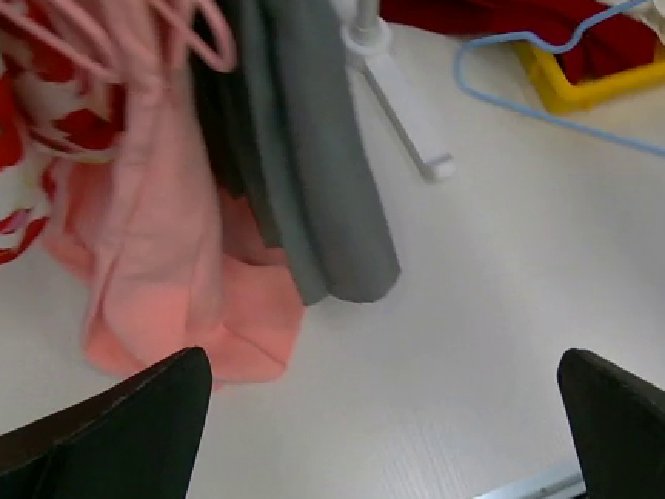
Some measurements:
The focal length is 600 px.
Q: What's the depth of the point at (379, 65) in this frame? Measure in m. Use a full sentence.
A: The range from the camera to the point at (379, 65) is 0.655 metres.
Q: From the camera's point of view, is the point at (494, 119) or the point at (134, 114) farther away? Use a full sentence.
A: Of the two, the point at (134, 114) and the point at (494, 119), the farther is the point at (494, 119).
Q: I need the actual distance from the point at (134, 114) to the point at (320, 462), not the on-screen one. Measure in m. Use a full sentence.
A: Measured in 3D, the distance from the point at (134, 114) to the point at (320, 462) is 0.328 metres.
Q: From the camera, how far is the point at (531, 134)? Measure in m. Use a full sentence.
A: In camera coordinates, the point at (531, 134) has a depth of 0.653 metres.
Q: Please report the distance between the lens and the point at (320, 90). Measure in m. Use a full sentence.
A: By my estimate, the point at (320, 90) is 0.324 metres from the camera.
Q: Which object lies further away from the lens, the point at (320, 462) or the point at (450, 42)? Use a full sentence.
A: Of the point at (320, 462) and the point at (450, 42), the more distant from the viewpoint is the point at (450, 42).
